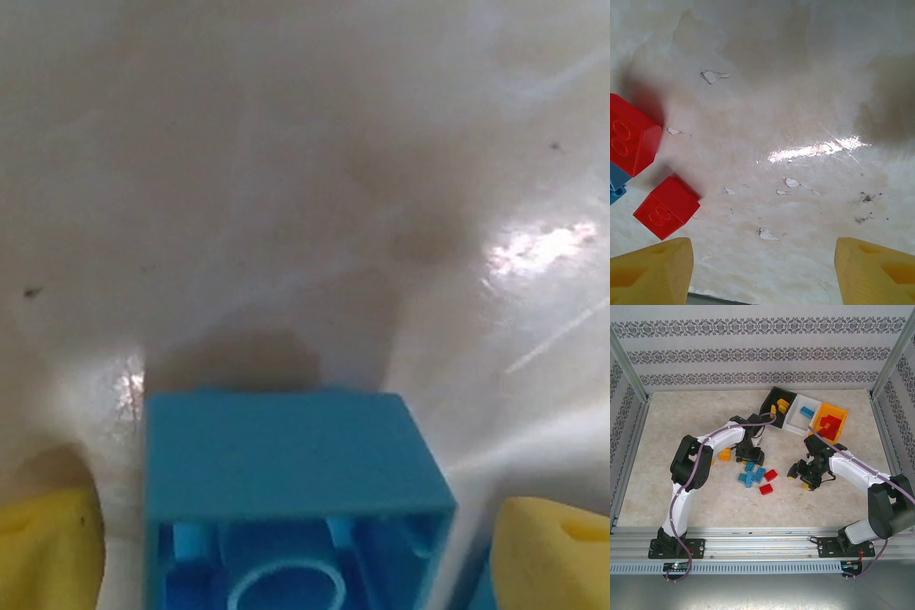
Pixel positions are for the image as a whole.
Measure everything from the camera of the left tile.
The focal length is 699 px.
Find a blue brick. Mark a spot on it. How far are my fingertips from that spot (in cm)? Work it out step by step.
Where the fingertips would meet: pixel (299, 528), depth ≈ 9.4 cm
Blue brick: pixel (279, 455), depth ≈ 7.5 cm
Forward = object depth - fingertip depth = 7.5 - 9.4 = -1.9 cm
Right of the fingertips ≈ -0.2 cm
Down from the fingertips ≈ -1.5 cm
Total distance = sqrt(forward^2 + right^2 + down^2) = sqrt((-1.9)^2 + (-0.2)^2 + (-1.5)^2) = 2.4 cm
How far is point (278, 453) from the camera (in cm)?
7.5
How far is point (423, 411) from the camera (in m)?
0.096
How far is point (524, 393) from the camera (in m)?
0.098
